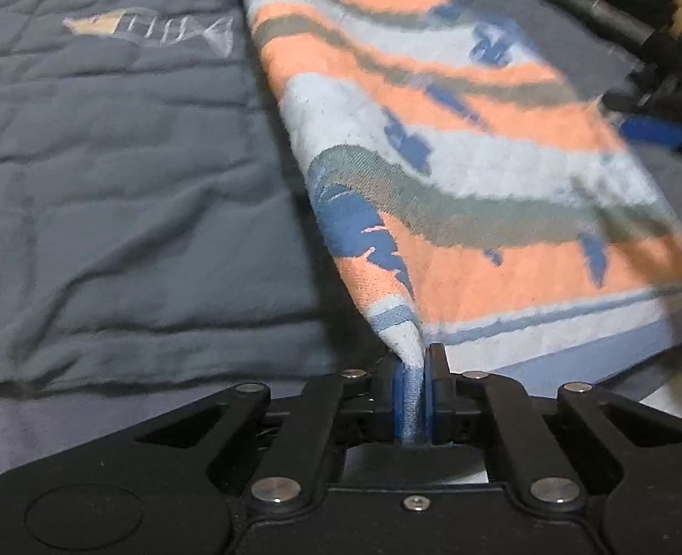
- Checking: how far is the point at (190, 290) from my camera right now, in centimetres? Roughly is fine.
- 20 cm.
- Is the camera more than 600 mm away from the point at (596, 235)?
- No.
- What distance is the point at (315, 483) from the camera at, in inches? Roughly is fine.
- 3 in.
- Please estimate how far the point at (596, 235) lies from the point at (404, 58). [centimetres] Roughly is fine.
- 20 cm.
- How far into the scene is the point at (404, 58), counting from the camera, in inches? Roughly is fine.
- 14 in.
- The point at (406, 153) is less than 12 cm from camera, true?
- No.
